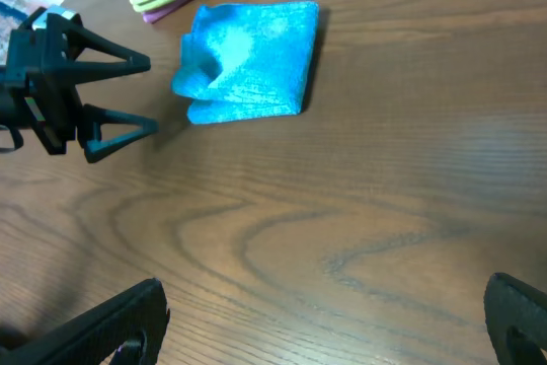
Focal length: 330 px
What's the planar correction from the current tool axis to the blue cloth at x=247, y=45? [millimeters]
left by 77, up by 58
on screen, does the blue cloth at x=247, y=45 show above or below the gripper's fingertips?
above
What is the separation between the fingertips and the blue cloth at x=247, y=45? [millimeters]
318
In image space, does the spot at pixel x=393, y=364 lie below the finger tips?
yes
